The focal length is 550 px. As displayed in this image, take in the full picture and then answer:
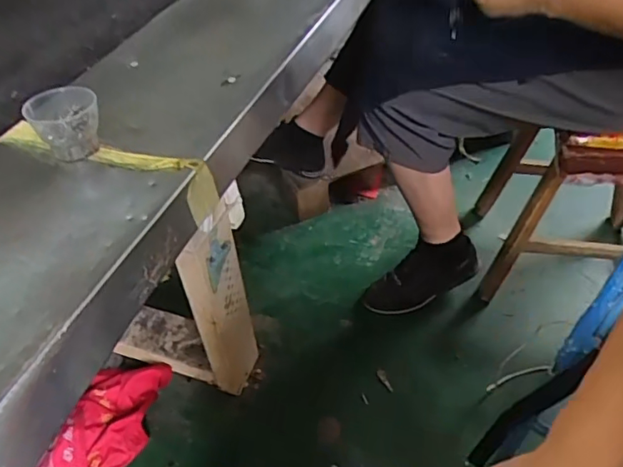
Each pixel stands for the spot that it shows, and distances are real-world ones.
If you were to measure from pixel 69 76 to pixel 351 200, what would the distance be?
2.877ft

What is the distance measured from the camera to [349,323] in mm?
1208

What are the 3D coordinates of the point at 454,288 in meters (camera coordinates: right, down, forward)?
(0.313, 0.122, 1.212)

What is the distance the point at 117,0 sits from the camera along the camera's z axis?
34.89 inches

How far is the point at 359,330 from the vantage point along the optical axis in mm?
1195

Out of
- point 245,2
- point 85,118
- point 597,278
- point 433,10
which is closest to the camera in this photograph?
point 85,118

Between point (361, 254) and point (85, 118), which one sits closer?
point (85, 118)

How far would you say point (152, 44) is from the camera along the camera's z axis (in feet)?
2.234

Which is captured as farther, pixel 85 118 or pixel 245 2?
pixel 245 2

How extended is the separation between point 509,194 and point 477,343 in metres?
0.407

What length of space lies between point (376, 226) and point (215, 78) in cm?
83.2

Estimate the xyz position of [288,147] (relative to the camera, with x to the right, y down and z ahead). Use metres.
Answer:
(-0.059, -0.217, 1.390)

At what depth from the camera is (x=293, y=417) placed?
1.080 meters

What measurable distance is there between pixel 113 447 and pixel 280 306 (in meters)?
0.436

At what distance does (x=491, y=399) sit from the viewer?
105.5 cm

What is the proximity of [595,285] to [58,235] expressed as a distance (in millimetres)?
1133

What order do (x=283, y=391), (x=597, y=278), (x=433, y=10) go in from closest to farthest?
(x=433, y=10) → (x=283, y=391) → (x=597, y=278)

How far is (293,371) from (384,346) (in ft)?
0.651

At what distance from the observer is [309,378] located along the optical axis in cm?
112.9

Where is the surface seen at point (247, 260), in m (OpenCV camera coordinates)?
(-0.154, 0.064, 1.325)

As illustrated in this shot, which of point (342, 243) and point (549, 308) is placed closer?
point (549, 308)

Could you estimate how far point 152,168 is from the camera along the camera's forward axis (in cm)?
51.1

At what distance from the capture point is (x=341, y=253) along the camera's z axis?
1.370 meters
